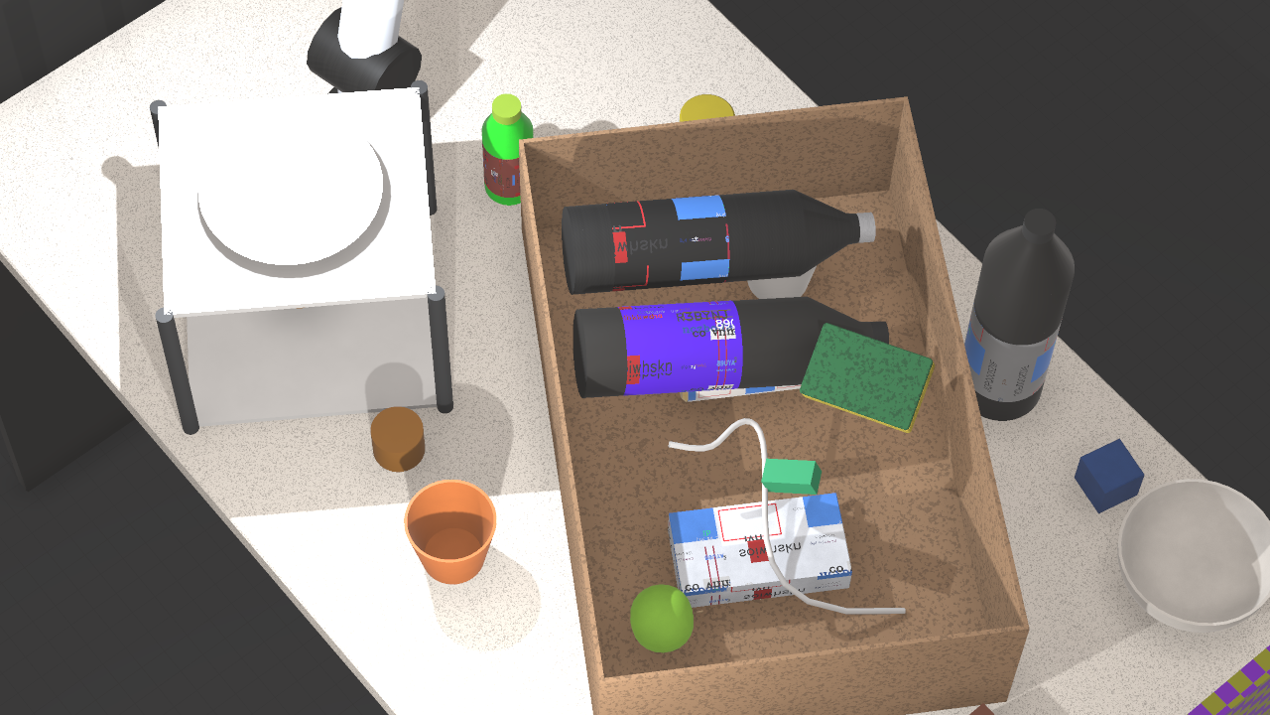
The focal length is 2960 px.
depth reading for the bottle @ column 702, row 239:
2.9 meters.
the bowl @ column 1196, row 555 depth:
3.0 meters.
the spot at column 1024, row 158 depth estimate:
4.1 meters.
distance from camera to the spot at column 191, row 353:
3.1 meters.
estimated depth of the spot at column 1037, row 313:
2.8 meters.
camera-to-spot at column 620, row 227 distance:
2.9 meters.
the spot at column 1085, row 237 vs the spot at column 441, row 271 depth delta:
1.0 meters.
the spot at column 914, row 265 camera distance:
3.1 meters.
